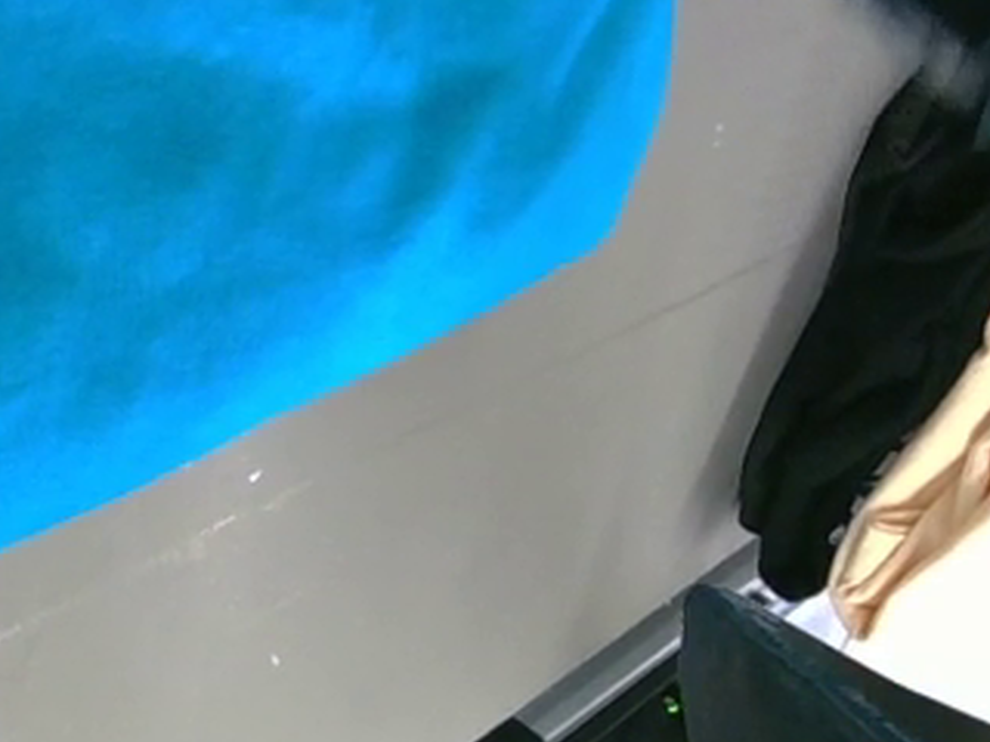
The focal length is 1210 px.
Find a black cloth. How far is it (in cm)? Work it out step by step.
Position in the image: (935, 230)
Opposite edges: (808, 318), (948, 385)
Span in the image = sqrt((948 - 808)^2 + (385 - 318)^2) = 155 px
True span: about 5.6 cm
Distance from the camera = focal length * true span / span in the image = 1210 * 5.6 / 155 = 43.7 cm
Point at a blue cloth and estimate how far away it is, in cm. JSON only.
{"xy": [137, 159], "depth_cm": 17.1}
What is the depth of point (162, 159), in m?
0.174
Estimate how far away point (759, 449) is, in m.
0.488
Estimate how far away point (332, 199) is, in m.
0.192
